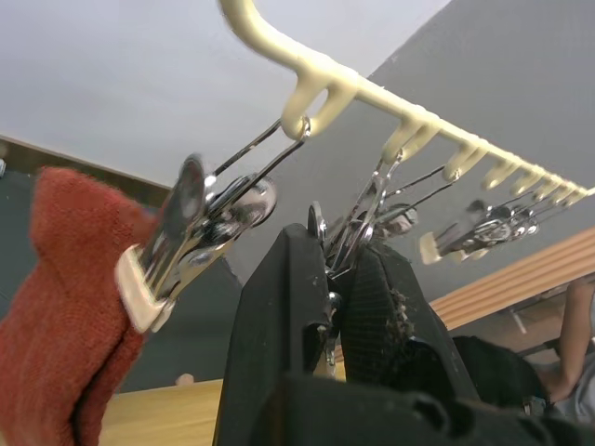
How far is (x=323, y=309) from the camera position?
6.4 centimetres

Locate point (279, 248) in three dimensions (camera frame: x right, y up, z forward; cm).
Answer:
(-0.4, -0.5, 7.9)

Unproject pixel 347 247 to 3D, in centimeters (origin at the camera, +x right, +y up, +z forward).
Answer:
(1.2, -0.6, 8.7)

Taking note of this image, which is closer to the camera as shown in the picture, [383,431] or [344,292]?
[383,431]

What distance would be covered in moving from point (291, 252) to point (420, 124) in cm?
4.8

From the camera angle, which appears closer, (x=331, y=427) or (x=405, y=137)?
(x=331, y=427)

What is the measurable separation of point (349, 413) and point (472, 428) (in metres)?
0.02

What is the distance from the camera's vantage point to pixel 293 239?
80mm

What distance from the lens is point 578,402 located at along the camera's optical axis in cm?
89.5

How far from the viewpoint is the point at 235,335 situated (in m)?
0.07

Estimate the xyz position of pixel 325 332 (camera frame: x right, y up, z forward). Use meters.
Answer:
(0.005, -0.019, 0.063)

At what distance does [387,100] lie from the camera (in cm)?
8.3

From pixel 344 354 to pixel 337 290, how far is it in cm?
1.4

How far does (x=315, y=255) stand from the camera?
76 mm

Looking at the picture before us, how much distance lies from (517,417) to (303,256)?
0.04 meters

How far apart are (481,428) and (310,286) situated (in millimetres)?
34

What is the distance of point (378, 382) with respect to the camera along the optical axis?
0.07 m

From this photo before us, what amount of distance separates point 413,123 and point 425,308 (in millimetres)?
46

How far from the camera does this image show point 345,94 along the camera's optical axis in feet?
0.26

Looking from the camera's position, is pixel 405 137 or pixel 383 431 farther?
pixel 405 137

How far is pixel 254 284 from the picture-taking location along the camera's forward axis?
2.99 inches
